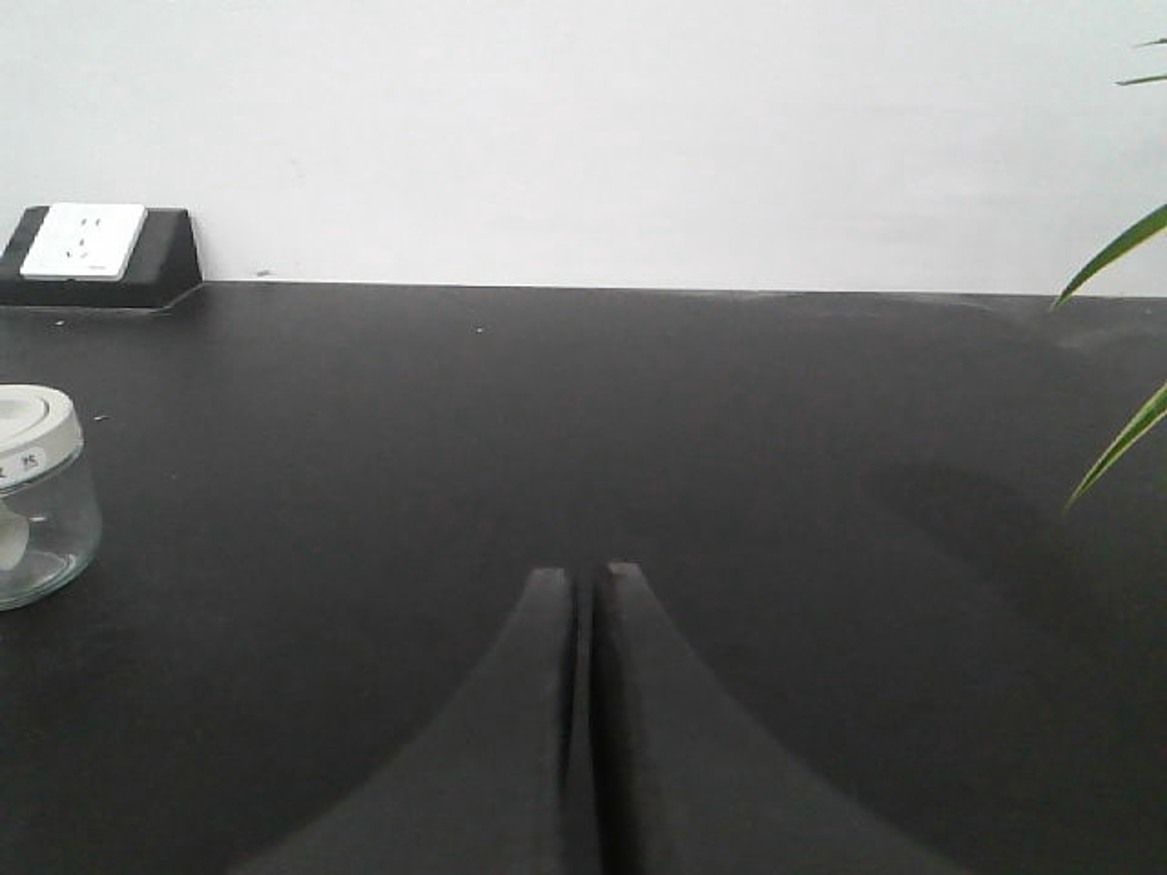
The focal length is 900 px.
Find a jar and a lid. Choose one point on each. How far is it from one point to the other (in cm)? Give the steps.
Jar: at (50, 518), depth ≈ 40.0 cm
Lid: at (39, 418), depth ≈ 40.0 cm
Gap in the image plane ≈ 4.4 cm
Depth gap = 40.0 − 40.0 = 0.0 cm
Straight-line distance = √(gap in the image plane² + depth gap²) = √(4.4² + 0.0²) = 4.4 cm
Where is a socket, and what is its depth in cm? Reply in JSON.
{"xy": [82, 241], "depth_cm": 81.1}
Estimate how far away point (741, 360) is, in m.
0.709
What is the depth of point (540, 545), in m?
0.467
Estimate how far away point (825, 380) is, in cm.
67.6
